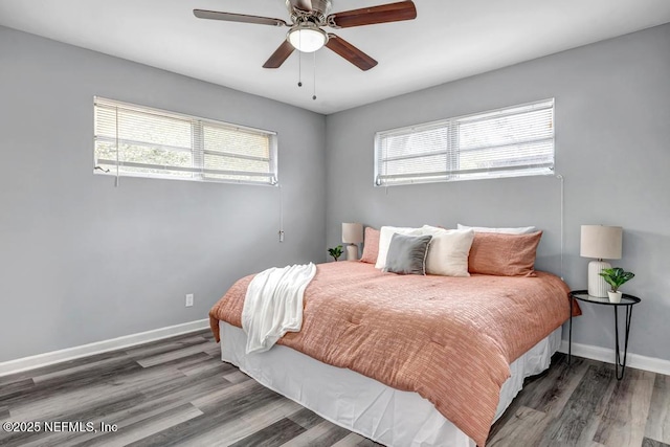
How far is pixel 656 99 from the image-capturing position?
2.87 metres

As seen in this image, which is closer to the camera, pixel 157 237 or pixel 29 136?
pixel 29 136

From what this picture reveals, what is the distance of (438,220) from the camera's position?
4.14 metres

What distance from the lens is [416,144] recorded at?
442 cm

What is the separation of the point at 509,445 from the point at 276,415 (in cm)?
130

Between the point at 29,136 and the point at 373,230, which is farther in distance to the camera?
the point at 373,230

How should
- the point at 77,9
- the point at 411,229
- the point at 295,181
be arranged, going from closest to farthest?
the point at 77,9 < the point at 411,229 < the point at 295,181

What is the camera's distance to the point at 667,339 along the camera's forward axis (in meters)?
2.85

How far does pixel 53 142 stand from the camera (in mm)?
3074

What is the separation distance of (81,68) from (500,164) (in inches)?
156

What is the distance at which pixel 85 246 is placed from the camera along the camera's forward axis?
324cm

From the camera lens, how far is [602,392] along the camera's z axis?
2531 millimetres

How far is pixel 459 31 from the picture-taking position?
2.94 metres

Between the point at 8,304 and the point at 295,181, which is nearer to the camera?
the point at 8,304

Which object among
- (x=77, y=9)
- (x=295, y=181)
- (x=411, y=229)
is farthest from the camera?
(x=295, y=181)

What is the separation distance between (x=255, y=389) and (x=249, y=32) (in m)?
2.70

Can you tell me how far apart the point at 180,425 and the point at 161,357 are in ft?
3.95

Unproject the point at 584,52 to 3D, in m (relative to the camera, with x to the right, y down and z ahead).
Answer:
(2.15, -1.47, 3.20)

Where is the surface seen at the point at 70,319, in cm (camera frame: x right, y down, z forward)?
(-225, 82, 317)

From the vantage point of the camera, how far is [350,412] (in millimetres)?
2107

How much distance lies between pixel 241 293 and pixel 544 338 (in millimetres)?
2310

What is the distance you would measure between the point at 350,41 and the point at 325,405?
277 centimetres

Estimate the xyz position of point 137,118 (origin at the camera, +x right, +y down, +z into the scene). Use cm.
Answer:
(-191, -101, 360)
